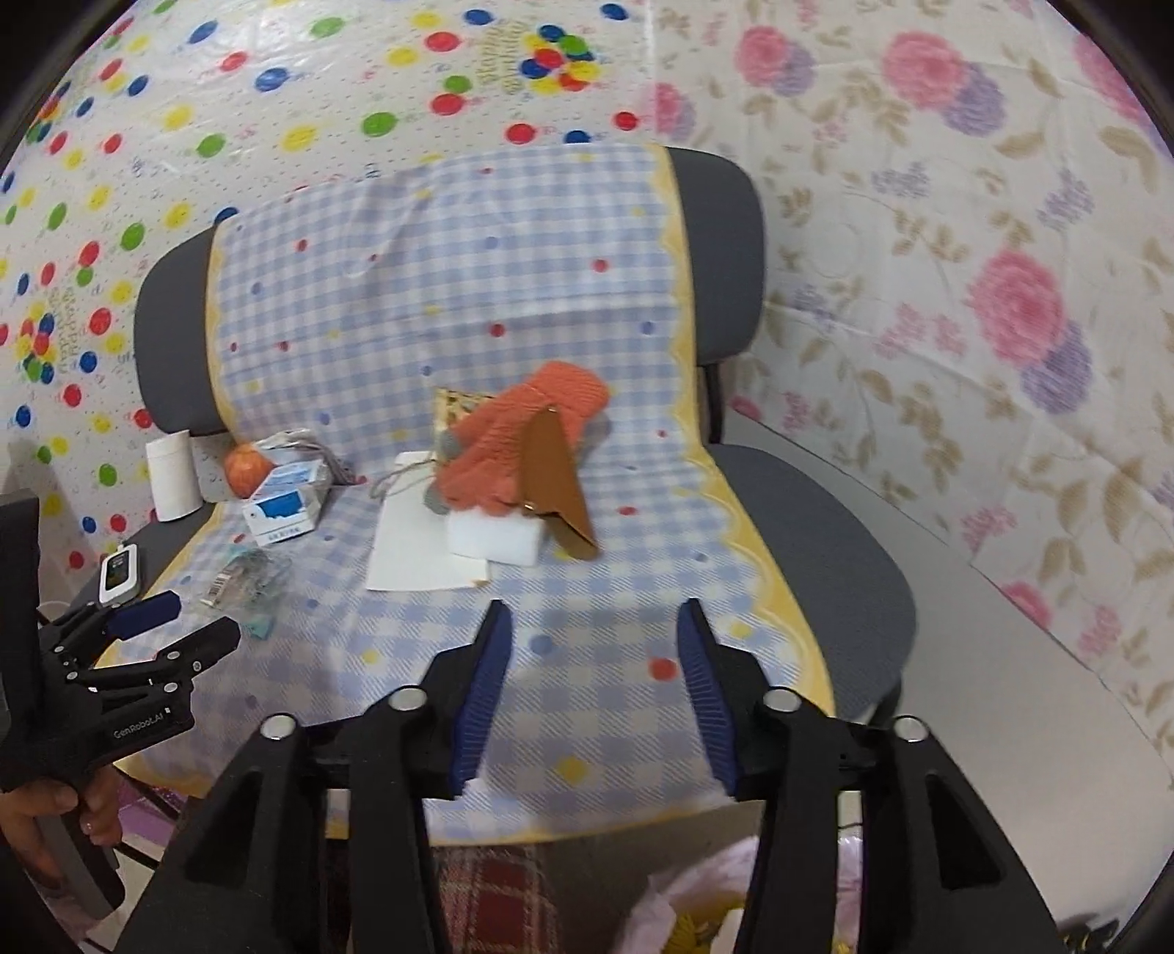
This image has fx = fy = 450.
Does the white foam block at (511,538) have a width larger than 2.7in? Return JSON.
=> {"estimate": false}
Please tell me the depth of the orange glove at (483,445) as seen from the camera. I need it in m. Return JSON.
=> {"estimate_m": 0.363}
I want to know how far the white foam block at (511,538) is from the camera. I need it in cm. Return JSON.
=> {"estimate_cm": 31.6}
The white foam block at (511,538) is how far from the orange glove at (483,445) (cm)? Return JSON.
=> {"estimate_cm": 9.2}
